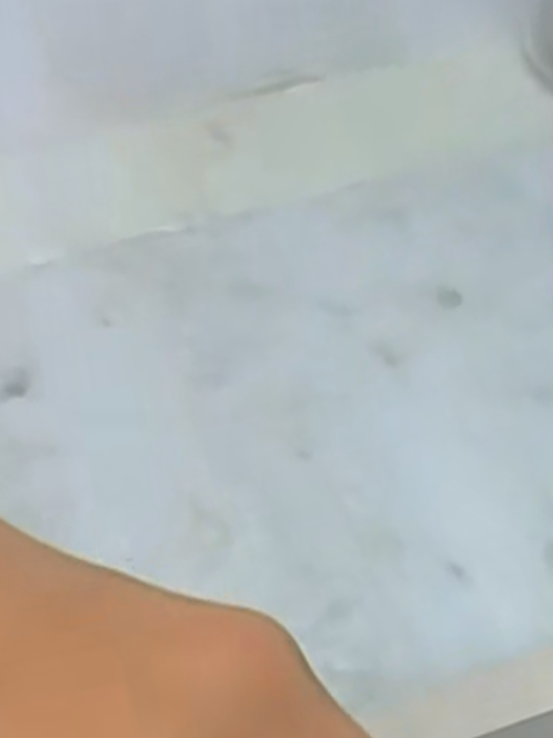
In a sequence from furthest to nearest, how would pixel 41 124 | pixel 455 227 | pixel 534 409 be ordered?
1. pixel 41 124
2. pixel 455 227
3. pixel 534 409

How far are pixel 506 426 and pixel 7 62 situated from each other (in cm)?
19.4

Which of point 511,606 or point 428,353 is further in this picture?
point 428,353

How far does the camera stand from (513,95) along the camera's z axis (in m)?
0.295

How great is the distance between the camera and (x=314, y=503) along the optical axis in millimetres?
231

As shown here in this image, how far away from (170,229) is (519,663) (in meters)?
0.144

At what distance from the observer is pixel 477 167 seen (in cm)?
28.3

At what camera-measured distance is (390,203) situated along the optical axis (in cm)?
28.0

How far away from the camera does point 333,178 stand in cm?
28.7

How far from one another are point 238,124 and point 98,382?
0.087m

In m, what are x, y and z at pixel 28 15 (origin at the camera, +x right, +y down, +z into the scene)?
(-0.076, -0.108, 0.356)

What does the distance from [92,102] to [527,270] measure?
138 mm

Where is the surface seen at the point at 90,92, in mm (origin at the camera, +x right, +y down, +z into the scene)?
(-52, -78, 326)

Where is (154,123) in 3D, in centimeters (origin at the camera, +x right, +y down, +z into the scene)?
(-3.3, -6.7, 31.1)

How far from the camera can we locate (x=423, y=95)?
0.983ft

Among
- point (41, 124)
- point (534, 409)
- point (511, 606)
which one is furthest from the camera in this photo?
point (41, 124)

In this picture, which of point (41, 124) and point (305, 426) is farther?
point (41, 124)

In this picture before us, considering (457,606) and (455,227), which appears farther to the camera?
(455,227)

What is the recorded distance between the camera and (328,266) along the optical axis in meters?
0.269

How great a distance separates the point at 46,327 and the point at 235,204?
0.191 feet

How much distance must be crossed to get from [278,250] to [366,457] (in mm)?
67

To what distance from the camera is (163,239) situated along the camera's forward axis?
0.924 ft

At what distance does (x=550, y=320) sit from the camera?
0.825 feet
